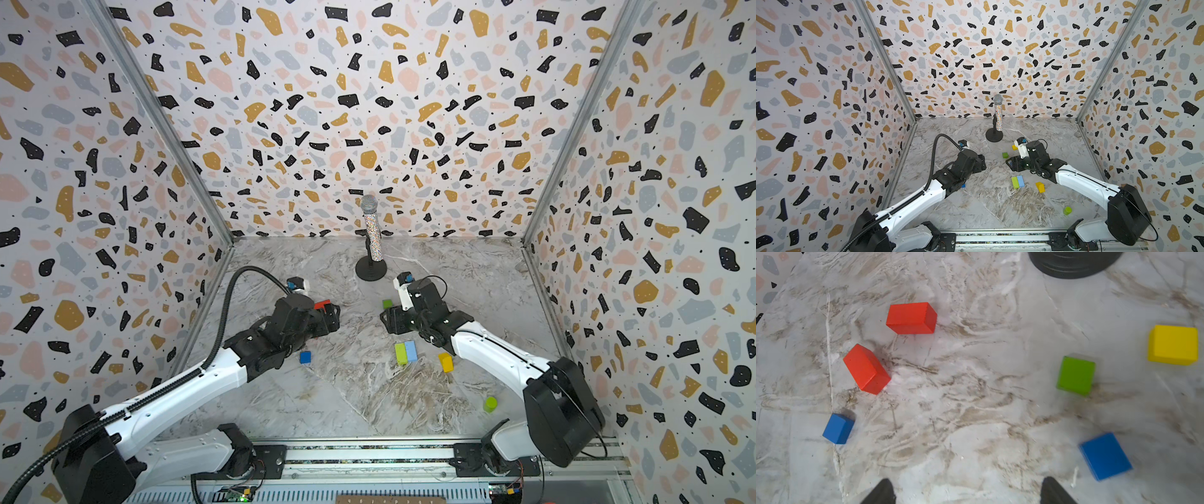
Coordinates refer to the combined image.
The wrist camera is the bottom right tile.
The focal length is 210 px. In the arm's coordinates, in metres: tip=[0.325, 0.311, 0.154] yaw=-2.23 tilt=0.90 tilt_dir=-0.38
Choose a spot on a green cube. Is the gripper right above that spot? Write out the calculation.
Green cube: pixel (1076, 375)
Going straight down, the gripper lands at: (1010, 471)
Offset right in the picture ≈ 0.073 m
Offset up in the picture ≈ 0.081 m
Picture right, in the arm's axes = (cos(yaw), sin(yaw)) = (cos(-2.23), sin(-2.23)) = (-0.612, -0.790)
Picture up, in the arm's axes = (-sin(yaw), cos(yaw)) = (0.790, -0.612)
Move = offset right * picture right + offset up * picture up = 0.073 * (-0.612, -0.790) + 0.081 * (0.790, -0.612) = (0.019, -0.107) m
New position = tip + move = (0.325, 0.311) + (0.019, -0.107) = (0.344, 0.204) m
Length of the move = sqrt(0.019^2 + (-0.107)^2) = 0.109 m
Lined up (within 0.02 m)? 0.109 >= 0.02, so no
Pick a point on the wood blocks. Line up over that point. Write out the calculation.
Wood blocks: pixel (1104, 456)
Going straight down, the gripper lands at: (1010, 471)
Offset right in the picture ≈ 0.084 m
Offset up in the picture ≈ 0.013 m
Picture right, in the arm's axes = (cos(yaw), sin(yaw)) = (cos(-2.23), sin(-2.23)) = (-0.612, -0.790)
Picture up, in the arm's axes = (-sin(yaw), cos(yaw)) = (0.790, -0.612)
Move = offset right * picture right + offset up * picture up = 0.084 * (-0.612, -0.790) + 0.013 * (0.790, -0.612) = (-0.041, -0.074) m
New position = tip + move = (0.325, 0.311) + (-0.041, -0.074) = (0.284, 0.237) m
Length of the move = sqrt((-0.041)^2 + (-0.074)^2) = 0.085 m
Lined up already (within 0.02 m)? 0.085 >= 0.02, so no
